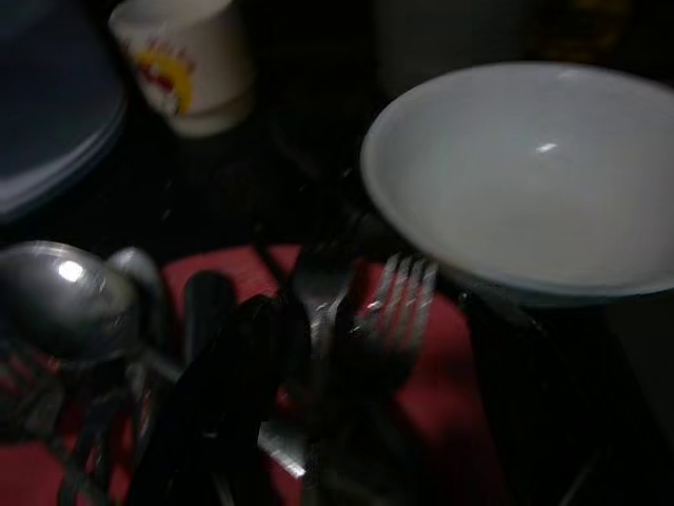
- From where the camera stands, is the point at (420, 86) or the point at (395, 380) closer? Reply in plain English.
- Going with the point at (395, 380).
